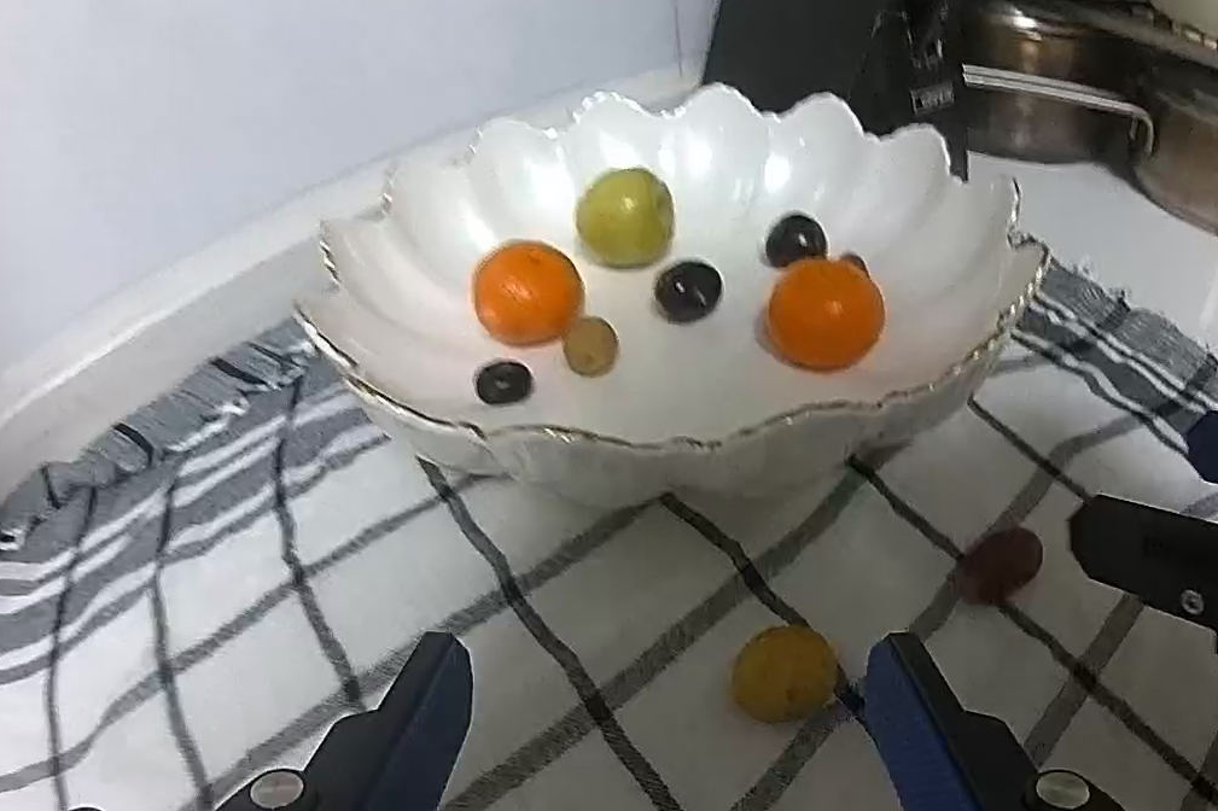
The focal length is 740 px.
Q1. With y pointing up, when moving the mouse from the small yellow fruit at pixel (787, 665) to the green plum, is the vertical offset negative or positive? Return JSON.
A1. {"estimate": "positive"}

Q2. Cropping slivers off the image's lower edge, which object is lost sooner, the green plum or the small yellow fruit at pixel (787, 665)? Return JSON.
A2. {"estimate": "the small yellow fruit"}

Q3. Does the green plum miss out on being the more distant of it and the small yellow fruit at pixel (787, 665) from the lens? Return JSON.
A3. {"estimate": "no"}

